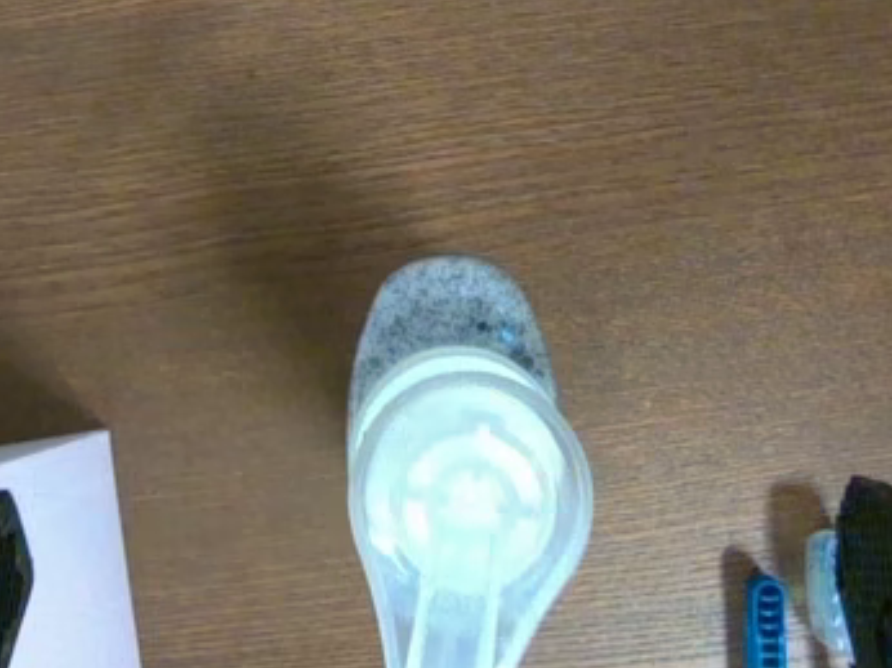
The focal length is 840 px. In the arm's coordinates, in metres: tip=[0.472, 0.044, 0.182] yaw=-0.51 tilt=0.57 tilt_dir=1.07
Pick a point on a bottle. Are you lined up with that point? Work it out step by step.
Bottle: at (467, 455)
Spot straight below the gripper: (402, 479)
Error right in the picture ≈ 0.011 m
Error up in the picture ≈ 0.004 m
Picture right, in the arm's axes = (cos(yaw), sin(yaw)) = (cos(-0.51), sin(-0.51)) = (0.873, -0.488)
Picture up, in the arm's axes = (-sin(yaw), cos(yaw)) = (0.488, 0.873)
Move = error right × picture right + error up × picture up = 0.011 × (0.873, -0.488) + 0.004 × (0.488, 0.873) = (0.012, -0.002) m
New position = tip + move = (0.472, 0.044) + (0.012, -0.002) = (0.484, 0.042) m
Distance to move = √(0.012² + (-0.002)²) = 0.012 m
Lined up (within 0.02 m)? 0.012 < 0.02, so yes
